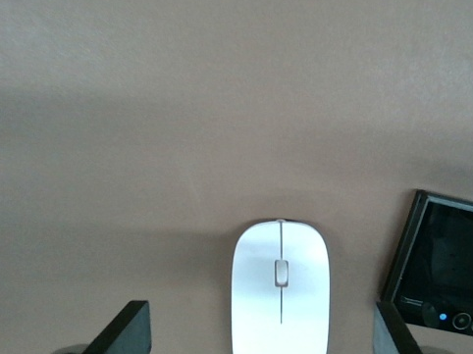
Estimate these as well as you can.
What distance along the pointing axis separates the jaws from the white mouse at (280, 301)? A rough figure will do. The white mouse at (280, 301) is 5cm ahead.
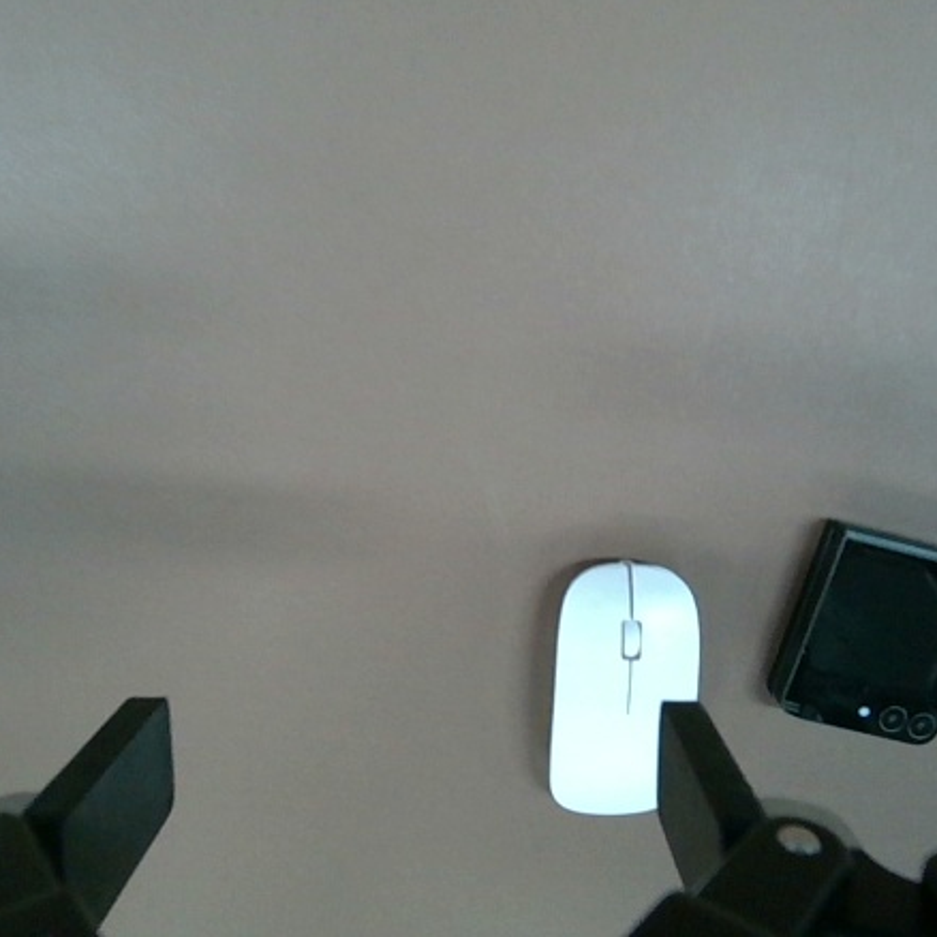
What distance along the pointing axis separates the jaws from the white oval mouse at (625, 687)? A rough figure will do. The white oval mouse at (625, 687) is 16cm ahead.
